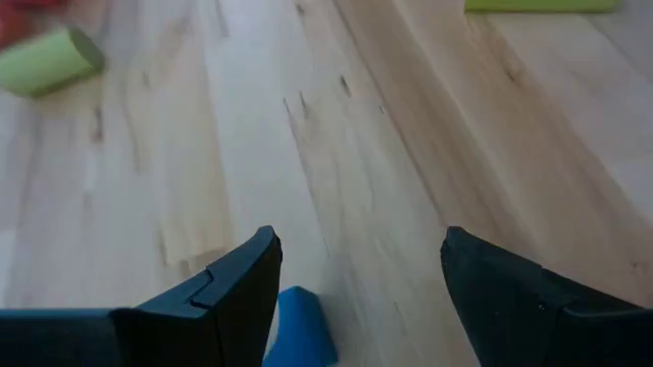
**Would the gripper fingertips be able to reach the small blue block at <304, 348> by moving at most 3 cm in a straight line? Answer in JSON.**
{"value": false}

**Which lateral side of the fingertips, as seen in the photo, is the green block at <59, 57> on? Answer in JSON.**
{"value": "left"}

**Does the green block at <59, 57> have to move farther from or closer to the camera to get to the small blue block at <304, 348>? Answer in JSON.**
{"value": "closer"}

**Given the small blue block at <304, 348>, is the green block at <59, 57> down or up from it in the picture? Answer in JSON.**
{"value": "up"}

